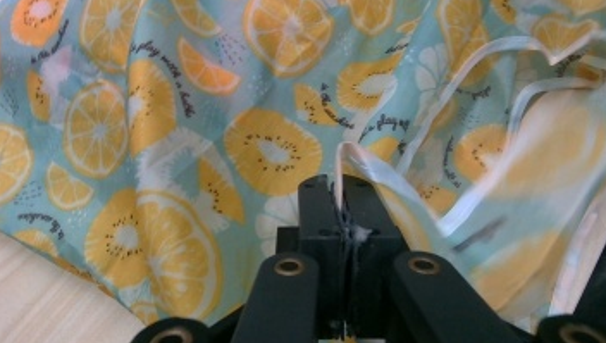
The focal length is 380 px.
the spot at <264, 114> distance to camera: 8.0 in
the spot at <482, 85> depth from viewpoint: 8.7 in
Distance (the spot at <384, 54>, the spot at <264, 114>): 3.3 in
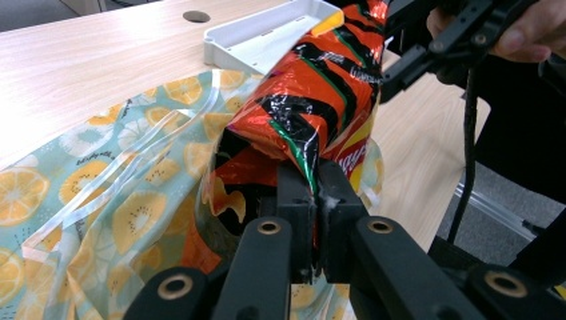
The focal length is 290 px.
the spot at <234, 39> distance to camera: 18.9 in
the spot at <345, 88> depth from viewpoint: 4.7 in
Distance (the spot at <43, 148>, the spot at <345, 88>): 10.9 in
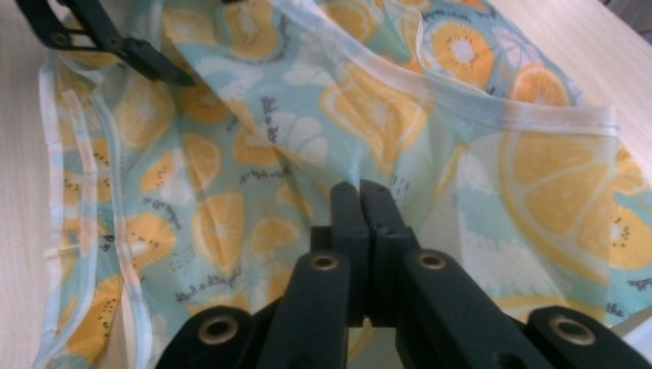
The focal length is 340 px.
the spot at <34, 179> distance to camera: 8.0 in
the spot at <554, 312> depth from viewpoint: 2.3 in
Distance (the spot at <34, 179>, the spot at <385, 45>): 9.2 in
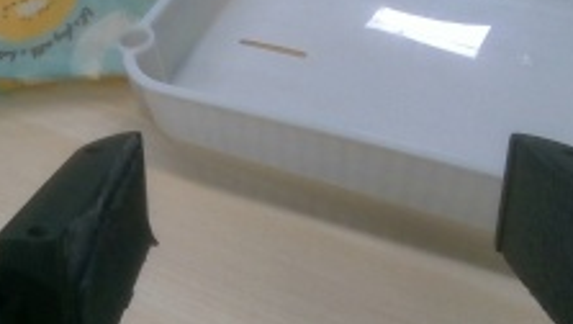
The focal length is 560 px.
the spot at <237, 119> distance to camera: 8.2 in
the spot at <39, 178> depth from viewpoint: 9.3 in
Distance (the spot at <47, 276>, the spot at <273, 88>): 7.7 in
